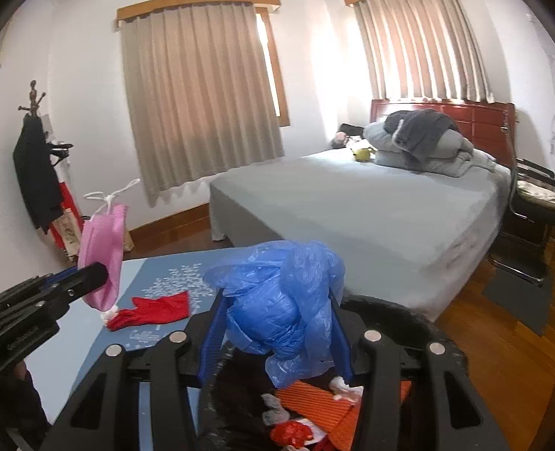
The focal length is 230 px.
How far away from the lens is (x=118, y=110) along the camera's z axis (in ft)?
5.16

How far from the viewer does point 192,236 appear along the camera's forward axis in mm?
2091

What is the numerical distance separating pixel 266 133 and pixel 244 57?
0.93 metres

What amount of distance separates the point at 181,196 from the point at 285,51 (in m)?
2.15

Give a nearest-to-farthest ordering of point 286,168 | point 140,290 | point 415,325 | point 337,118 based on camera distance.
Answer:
point 415,325 < point 140,290 < point 286,168 < point 337,118

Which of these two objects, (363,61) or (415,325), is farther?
(363,61)

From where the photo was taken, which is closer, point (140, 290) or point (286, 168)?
point (140, 290)

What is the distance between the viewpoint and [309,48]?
2.31 meters

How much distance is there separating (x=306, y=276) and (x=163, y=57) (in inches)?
98.47

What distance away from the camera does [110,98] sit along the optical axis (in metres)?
1.49

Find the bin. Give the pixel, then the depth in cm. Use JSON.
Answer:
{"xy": [404, 315], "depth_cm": 28.5}

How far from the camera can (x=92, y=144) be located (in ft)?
5.06

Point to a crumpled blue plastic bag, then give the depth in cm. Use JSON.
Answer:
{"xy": [285, 297], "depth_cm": 10.4}

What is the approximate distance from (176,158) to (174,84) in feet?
2.52

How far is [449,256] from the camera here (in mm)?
556

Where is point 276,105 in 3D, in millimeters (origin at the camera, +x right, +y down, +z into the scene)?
(-6, -1399, 2386)

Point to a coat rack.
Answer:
[33,99]

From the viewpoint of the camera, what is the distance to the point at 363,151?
166.5 centimetres

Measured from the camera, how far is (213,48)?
175.3cm

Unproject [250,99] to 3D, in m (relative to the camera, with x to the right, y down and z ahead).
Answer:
(-0.276, -1.337, 2.126)
